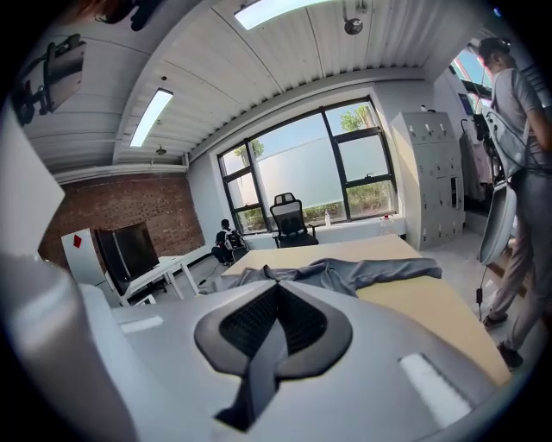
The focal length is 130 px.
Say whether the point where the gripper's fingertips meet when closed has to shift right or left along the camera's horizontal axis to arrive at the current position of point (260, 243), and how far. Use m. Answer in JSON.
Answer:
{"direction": "left", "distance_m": 0.398}

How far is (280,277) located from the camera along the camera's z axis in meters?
0.541

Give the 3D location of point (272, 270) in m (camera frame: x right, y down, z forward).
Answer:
(-0.034, 0.257, 0.606)

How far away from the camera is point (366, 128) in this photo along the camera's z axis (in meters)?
1.741

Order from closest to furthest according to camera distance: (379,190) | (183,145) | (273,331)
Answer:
(273,331) < (379,190) < (183,145)

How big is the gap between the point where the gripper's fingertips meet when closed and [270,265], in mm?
619

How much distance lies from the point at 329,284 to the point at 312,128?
8.457 feet

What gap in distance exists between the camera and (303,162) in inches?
91.21

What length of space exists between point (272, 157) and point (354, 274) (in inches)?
101.57

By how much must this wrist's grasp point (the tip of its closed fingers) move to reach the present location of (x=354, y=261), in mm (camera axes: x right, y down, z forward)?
(338, 138, 407)

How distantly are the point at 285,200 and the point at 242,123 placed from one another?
5.631ft

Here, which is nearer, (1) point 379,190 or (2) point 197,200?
(1) point 379,190

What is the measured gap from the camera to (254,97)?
66.81 inches

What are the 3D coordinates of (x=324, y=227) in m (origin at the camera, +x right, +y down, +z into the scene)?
(0.809, 0.172, 2.275)

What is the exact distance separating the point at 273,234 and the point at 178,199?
285.0 centimetres

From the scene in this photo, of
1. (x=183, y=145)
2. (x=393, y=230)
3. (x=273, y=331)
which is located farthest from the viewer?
(x=183, y=145)

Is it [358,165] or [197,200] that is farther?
[197,200]

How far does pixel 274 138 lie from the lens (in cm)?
240.1

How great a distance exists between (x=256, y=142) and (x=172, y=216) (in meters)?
2.675

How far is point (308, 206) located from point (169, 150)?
3.390 m

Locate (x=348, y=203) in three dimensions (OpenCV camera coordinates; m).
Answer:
(1.197, -0.258, 2.129)

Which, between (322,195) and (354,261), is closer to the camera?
(354,261)

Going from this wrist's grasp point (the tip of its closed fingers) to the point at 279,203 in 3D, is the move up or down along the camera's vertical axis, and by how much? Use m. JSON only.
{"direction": "up", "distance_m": 0.284}

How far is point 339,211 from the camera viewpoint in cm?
229.2

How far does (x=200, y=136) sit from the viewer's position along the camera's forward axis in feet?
7.601

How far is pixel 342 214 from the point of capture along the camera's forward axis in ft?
7.485

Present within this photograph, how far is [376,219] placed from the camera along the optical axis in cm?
187.9
